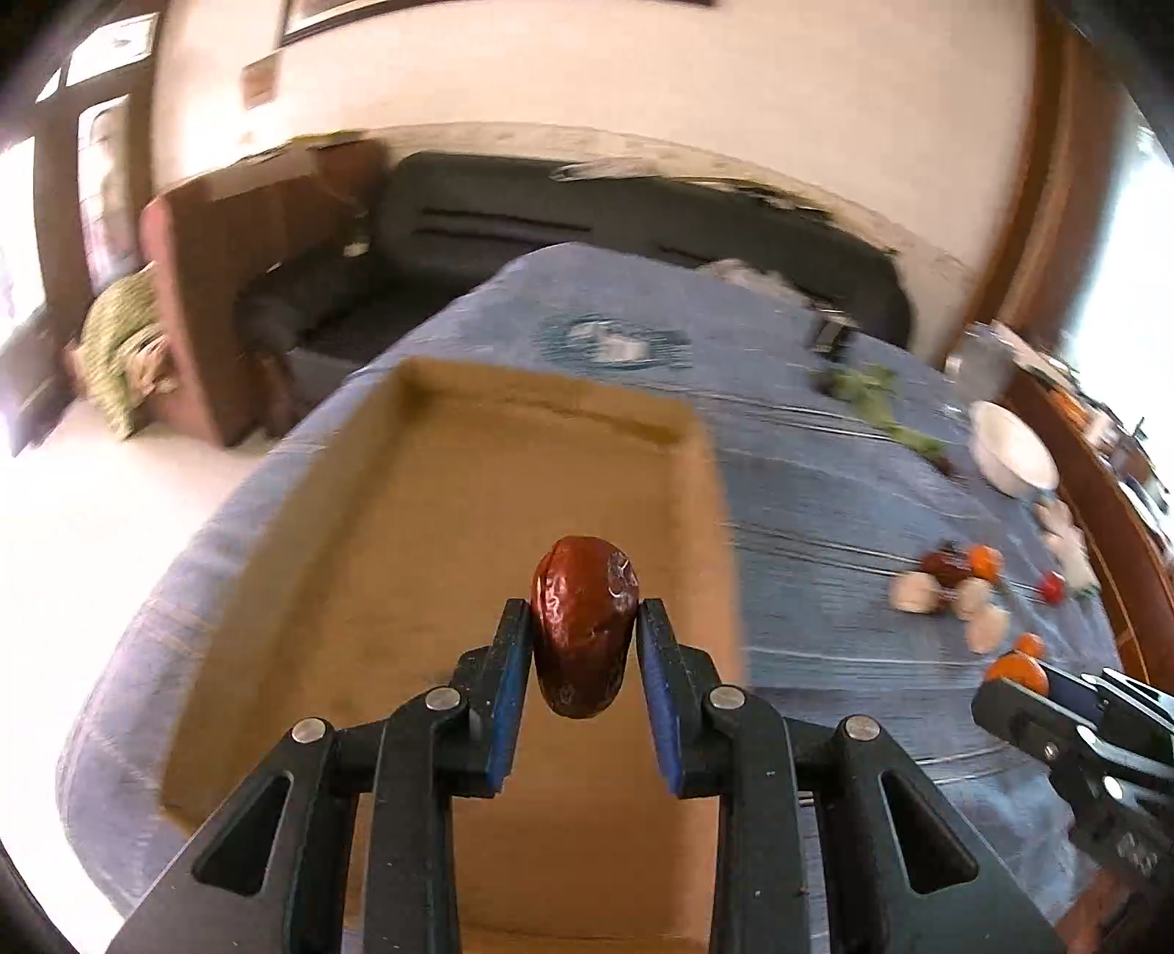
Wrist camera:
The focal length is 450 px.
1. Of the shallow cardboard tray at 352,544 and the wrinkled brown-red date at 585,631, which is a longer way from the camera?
The shallow cardboard tray is further.
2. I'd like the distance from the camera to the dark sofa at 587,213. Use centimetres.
Its depth is about 114.8cm.
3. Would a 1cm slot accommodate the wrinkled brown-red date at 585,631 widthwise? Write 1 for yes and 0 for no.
0
